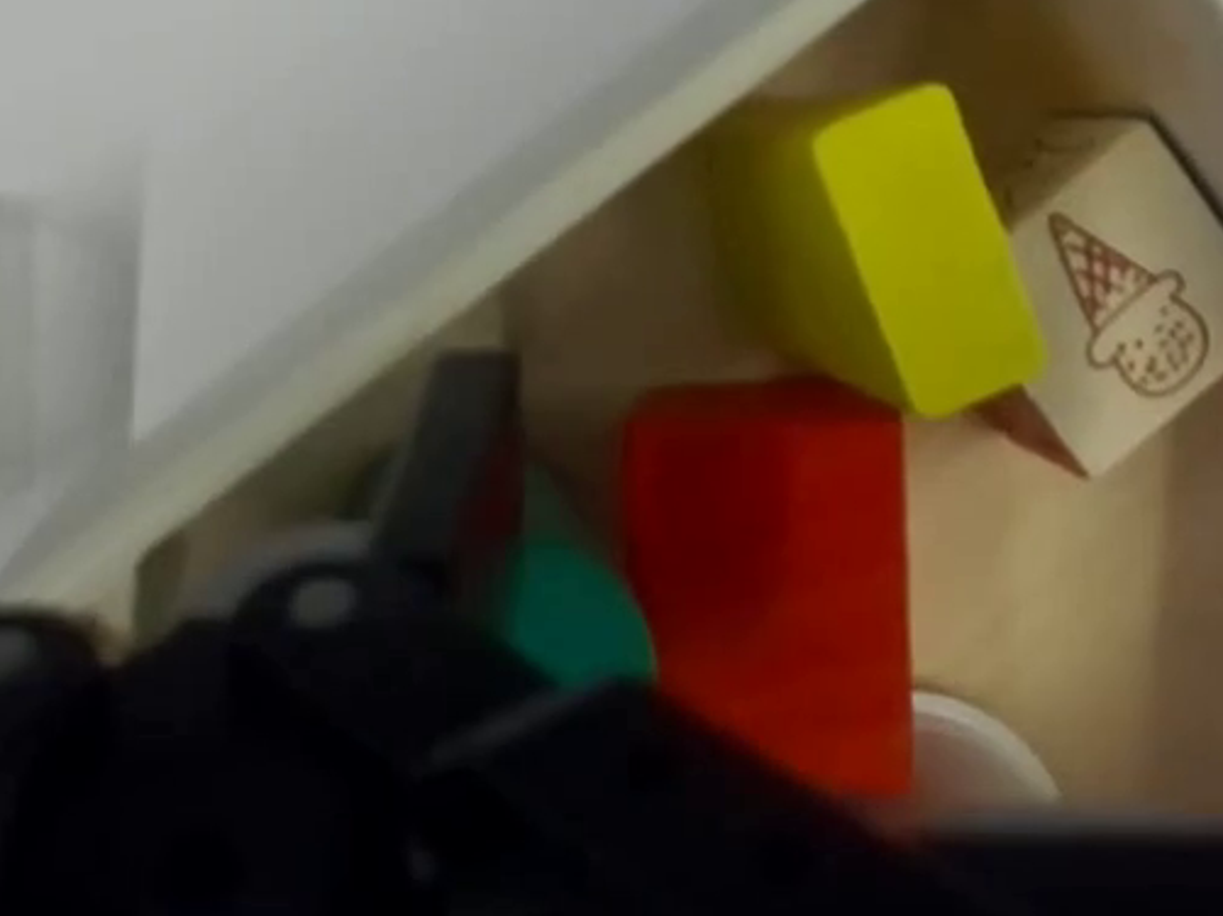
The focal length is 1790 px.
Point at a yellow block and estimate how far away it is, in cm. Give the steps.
Location: (865, 247)
Edge pixels: (813, 104), (922, 413)
Size in pixels = √((922 − 813)² + (413 − 104)²) = 328 px
True size ≈ 3.2 cm
Distance = focal length × true size / size in pixels = 1790 × 3.2 / 328 = 17.5 cm
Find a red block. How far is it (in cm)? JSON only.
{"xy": [755, 460], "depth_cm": 19.8}
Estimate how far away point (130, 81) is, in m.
0.217
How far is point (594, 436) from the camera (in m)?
0.225
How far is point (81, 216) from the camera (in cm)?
21.6
